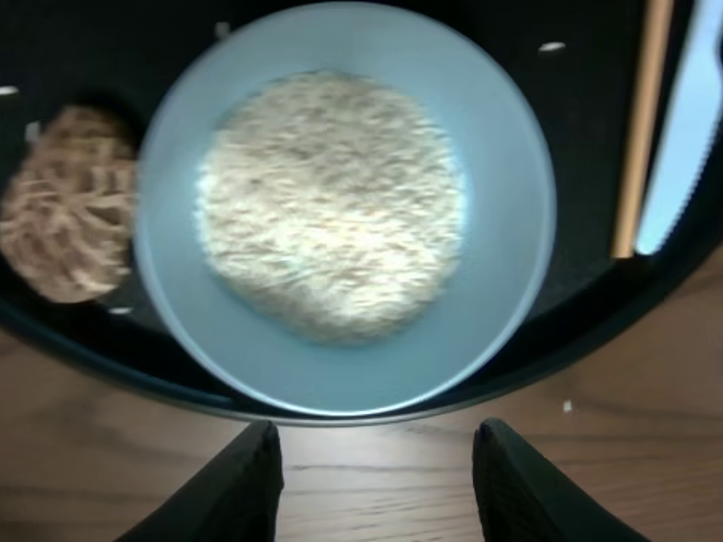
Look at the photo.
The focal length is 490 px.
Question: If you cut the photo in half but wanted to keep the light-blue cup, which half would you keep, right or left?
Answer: right

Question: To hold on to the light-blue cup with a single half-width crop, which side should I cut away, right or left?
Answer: left

